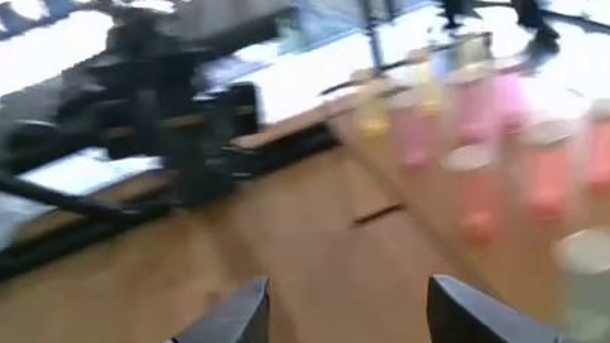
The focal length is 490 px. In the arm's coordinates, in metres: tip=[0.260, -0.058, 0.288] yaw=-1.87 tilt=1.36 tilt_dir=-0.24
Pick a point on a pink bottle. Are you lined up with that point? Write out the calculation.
Pink bottle: pixel (609, 146)
Going straight down, the gripper lands: below the picture
Gap right in the picture: about 0.158 m
Gap up in the picture: about 0.198 m
Picture right, in the arm's axes = (cos(yaw), sin(yaw)) = (cos(-1.87), sin(-1.87)) = (-0.295, -0.956)
Picture up, in the arm's axes = (-sin(yaw), cos(yaw)) = (0.956, -0.295)
Move = gap right * picture right + gap up * picture up = 0.158 * (-0.295, -0.956) + 0.198 * (0.956, -0.295) = (0.143, -0.209) m
Target = tip + move = (0.260, -0.058) + (0.143, -0.209) = (0.403, -0.267) m
Length of the move = sqrt(0.143^2 + (-0.209)^2) = 0.253 m
Lined up (within 0.02 m)? 0.253 >= 0.02, so no
